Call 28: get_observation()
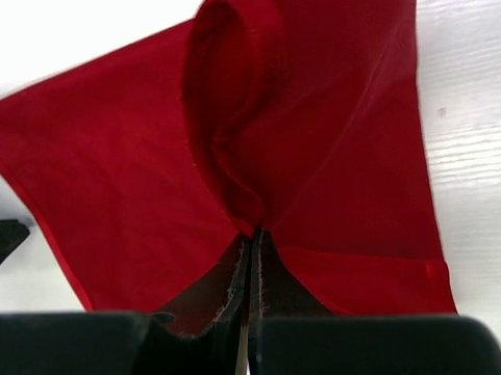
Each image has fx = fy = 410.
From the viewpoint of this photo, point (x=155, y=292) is 347 millimeters away.
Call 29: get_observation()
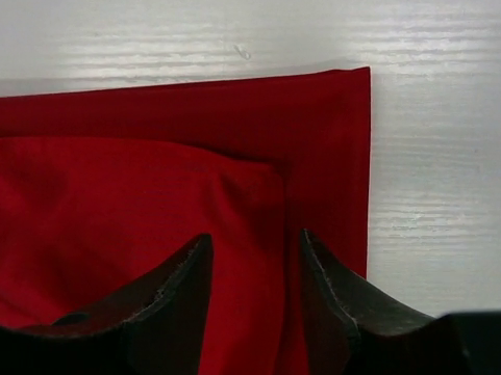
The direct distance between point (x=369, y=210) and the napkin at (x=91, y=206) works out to 122 millimeters.
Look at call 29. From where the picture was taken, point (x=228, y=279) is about 182 millimeters away.
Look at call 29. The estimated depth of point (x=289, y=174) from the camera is 174 millimeters.
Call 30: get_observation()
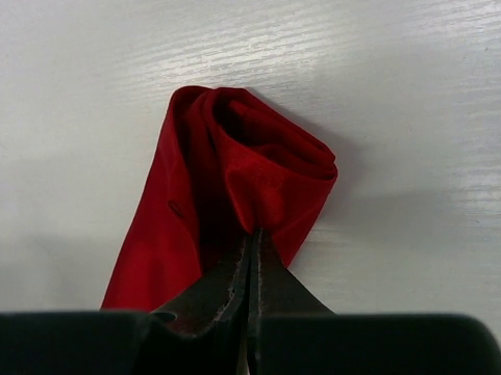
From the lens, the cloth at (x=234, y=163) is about 141 millimeters away.
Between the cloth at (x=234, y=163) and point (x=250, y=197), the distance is 13 millimeters.
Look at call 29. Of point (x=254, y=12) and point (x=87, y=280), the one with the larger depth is point (x=87, y=280).
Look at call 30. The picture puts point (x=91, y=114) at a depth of 213 millimeters.
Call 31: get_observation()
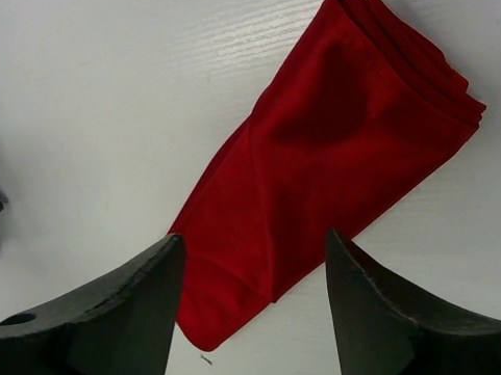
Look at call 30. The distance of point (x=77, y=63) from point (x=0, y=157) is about 82 millimeters.
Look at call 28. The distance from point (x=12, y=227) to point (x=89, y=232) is 60 millimeters.
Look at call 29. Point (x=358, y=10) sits 158 millimeters from the camera.
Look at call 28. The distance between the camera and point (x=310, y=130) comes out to 154 millimeters.
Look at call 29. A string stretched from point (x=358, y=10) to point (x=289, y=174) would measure 70 millimeters.
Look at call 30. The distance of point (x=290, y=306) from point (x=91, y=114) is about 171 millimeters.
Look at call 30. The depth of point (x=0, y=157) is 244 millimeters.
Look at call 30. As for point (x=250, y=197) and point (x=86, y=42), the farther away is point (x=86, y=42).
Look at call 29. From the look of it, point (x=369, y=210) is 178 millimeters from the camera.
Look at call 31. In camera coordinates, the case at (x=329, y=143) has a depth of 189 millimeters.
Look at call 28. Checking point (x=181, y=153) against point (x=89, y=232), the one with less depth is point (x=181, y=153).
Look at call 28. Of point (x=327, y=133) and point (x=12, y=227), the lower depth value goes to point (x=327, y=133).
